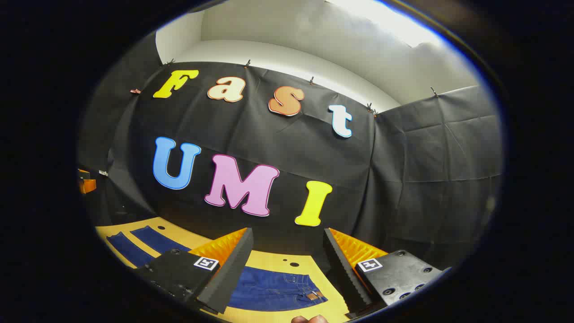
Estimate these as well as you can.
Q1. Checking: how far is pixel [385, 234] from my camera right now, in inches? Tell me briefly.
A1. That's 24.5 inches.

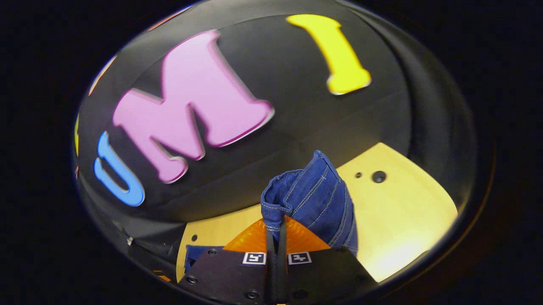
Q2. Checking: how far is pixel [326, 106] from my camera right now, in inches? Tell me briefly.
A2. That's 12.5 inches.

